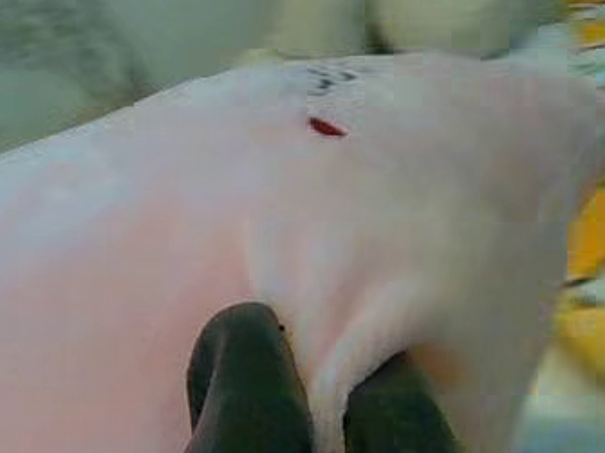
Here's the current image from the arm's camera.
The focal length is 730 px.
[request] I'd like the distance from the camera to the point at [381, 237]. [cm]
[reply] 11.5 centimetres from the camera.
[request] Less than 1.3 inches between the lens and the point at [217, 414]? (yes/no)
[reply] no
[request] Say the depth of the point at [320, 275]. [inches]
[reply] It's roughly 4.0 inches from the lens.
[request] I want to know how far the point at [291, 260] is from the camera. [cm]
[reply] Roughly 11.0 centimetres.
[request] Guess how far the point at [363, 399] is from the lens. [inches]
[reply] 2.9 inches from the camera.
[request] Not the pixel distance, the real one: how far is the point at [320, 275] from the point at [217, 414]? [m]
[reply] I'd say 0.035 metres.
